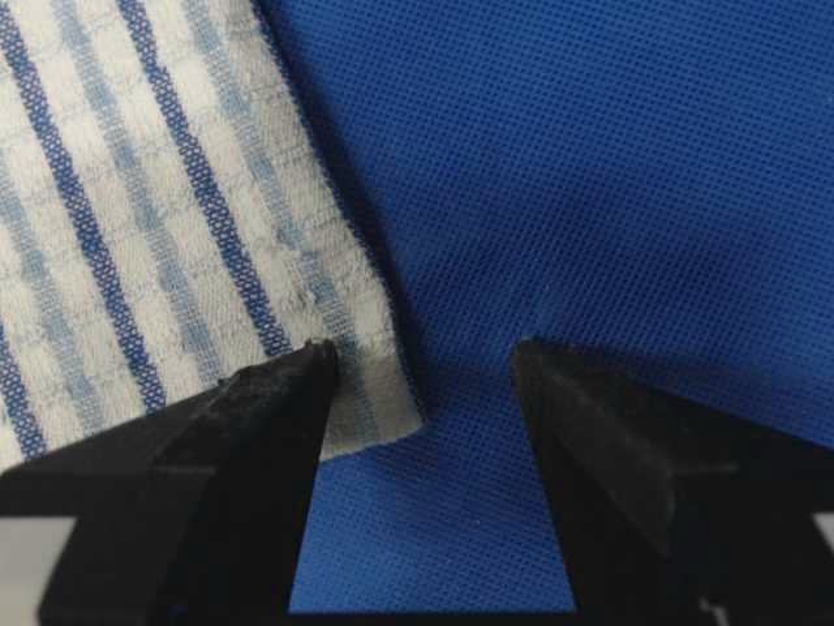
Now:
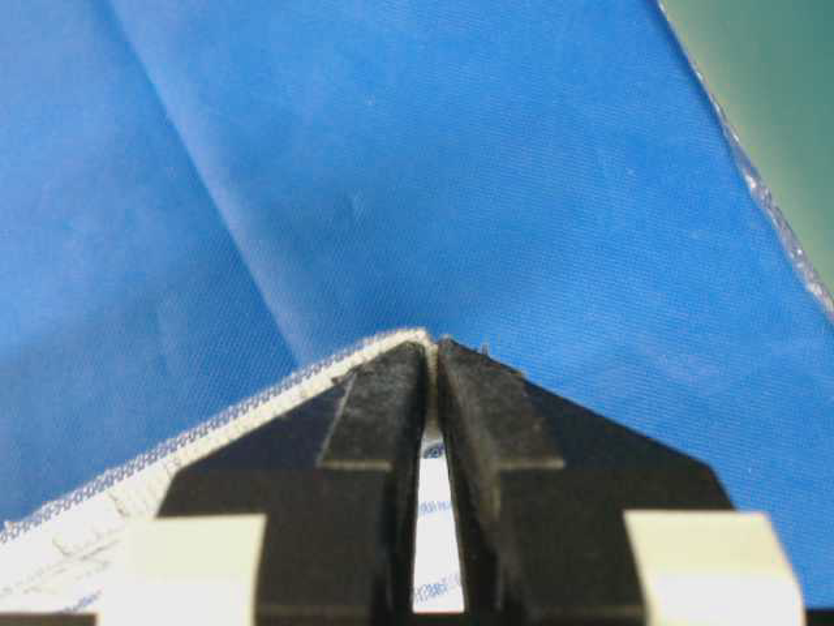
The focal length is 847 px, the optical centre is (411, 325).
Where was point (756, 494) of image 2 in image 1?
out of view
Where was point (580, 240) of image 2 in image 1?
out of view
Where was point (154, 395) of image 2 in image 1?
out of view
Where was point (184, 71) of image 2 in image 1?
out of view
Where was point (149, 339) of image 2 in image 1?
out of view
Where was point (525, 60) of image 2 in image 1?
out of view
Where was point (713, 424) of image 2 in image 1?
out of view
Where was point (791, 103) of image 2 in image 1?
out of view
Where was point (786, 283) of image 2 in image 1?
out of view
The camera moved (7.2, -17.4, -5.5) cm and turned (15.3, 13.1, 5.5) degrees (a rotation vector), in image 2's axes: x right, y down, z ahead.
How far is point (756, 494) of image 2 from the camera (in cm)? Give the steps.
Match in image 1: out of view, so can't triangulate
Depth by eye ≈ 26.7 cm
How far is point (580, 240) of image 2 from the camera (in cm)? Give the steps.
Match in image 1: out of view, so can't triangulate
Depth by eye ≈ 28.2 cm
